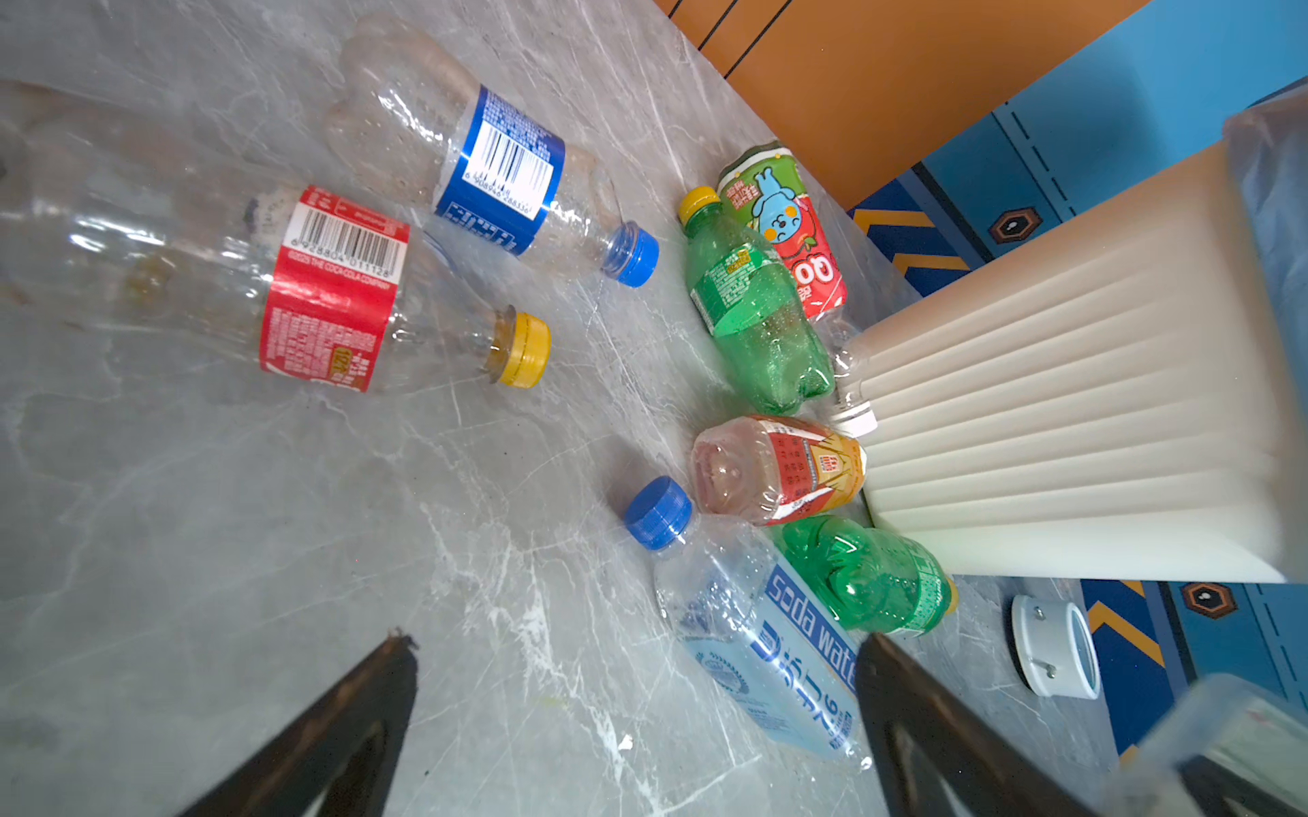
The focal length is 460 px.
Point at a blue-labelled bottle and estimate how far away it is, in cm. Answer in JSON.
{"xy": [746, 617], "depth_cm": 20.4}
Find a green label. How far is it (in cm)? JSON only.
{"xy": [719, 291], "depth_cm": 29.5}
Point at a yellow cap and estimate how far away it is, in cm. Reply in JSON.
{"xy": [528, 355], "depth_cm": 19.0}
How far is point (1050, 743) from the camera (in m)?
0.453
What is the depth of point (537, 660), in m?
0.200
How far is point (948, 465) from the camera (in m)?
0.319
